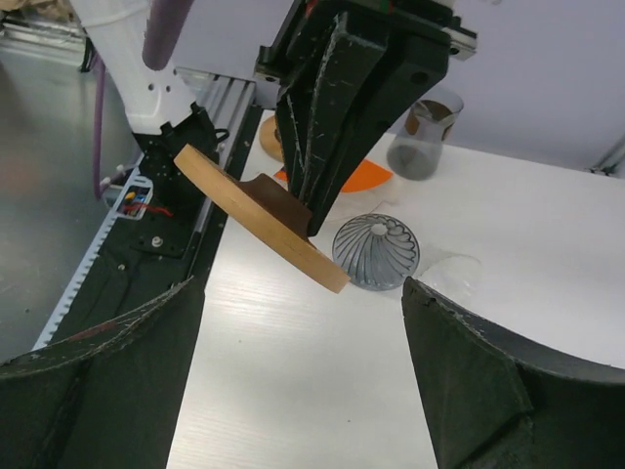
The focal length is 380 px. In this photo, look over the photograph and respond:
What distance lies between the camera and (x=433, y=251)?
561mm

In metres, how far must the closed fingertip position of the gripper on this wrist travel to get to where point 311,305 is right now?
0.345

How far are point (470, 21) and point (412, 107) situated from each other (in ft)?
0.610

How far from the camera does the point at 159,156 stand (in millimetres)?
440

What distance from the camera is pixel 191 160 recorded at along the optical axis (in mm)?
179

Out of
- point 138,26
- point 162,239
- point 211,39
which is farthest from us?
point 211,39

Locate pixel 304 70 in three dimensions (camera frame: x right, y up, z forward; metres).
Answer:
(-0.004, 0.081, 0.186)

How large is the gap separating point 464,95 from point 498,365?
741 mm

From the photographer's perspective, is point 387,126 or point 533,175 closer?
point 387,126

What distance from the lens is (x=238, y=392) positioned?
0.417 metres

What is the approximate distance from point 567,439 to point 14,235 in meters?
0.601

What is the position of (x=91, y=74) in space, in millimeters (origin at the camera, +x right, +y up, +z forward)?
(-401, 295, 686)

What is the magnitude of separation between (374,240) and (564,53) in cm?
46.0

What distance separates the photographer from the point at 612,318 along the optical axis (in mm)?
535

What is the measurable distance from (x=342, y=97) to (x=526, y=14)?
0.597 meters

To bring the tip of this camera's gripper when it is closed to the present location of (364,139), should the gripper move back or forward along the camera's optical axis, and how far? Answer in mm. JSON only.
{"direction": "forward", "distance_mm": 45}

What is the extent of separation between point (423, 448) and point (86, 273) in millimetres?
443

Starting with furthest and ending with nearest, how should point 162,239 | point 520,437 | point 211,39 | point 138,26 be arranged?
point 211,39, point 162,239, point 138,26, point 520,437

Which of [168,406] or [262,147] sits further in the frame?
[262,147]

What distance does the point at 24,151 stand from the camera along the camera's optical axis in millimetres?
565

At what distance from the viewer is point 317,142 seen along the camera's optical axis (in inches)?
7.53

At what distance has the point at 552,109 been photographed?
0.712 m

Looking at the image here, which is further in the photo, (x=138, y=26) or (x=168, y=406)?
(x=138, y=26)

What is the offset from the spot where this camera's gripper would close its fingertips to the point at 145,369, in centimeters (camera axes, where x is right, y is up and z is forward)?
(-3.8, -1.3, -5.5)

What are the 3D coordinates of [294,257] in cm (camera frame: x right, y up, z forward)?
(-0.8, -0.9, 17.2)

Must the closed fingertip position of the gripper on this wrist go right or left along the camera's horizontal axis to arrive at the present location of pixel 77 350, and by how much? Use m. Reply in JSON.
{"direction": "left", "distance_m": 0.046}

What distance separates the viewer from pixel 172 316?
0.369 ft
